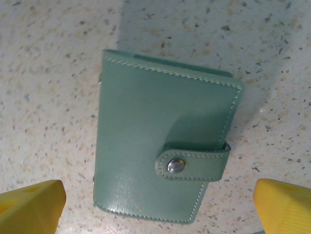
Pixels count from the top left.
By how much, and which way, is the card holder located at (160,151) off to the side of the gripper (cm)? Positive means right. Answer: +0.1
How far should the end effector advance along its axis to be level with the card holder located at (160,151) (cm)? Answer: 2.1
